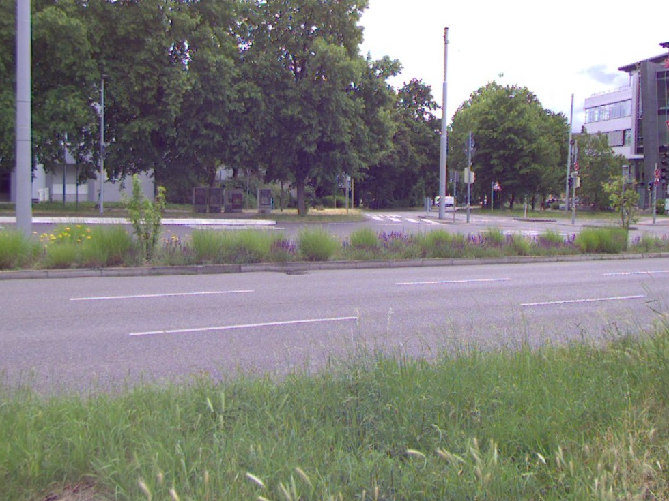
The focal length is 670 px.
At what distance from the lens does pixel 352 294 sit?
424 inches

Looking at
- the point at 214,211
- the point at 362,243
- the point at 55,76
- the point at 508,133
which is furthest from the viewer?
the point at 508,133

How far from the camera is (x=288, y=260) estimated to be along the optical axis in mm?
15314

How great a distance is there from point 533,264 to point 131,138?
21.2m

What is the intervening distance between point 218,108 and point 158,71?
4.73 meters

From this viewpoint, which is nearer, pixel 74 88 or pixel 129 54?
pixel 74 88

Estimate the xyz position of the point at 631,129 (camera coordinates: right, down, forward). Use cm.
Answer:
(3133, -1245, 7205)

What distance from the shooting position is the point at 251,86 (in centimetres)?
3230

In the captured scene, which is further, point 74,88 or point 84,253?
point 74,88

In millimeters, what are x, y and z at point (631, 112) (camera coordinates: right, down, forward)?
(31421, -14119, 71908)

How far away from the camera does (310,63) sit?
103 ft

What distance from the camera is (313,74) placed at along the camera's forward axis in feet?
117

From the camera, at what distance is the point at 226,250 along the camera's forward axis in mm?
15138

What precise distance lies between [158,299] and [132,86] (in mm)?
23288

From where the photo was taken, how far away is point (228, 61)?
30413 millimetres

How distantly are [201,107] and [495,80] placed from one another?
5157 centimetres

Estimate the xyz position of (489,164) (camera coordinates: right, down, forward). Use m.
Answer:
(14.51, -7.85, 63.70)

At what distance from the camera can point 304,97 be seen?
33.6 meters

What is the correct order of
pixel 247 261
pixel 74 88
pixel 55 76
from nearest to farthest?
1. pixel 247 261
2. pixel 74 88
3. pixel 55 76

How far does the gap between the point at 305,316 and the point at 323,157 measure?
28.5 metres

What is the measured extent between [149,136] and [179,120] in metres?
1.87

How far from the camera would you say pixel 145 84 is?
32.5 metres
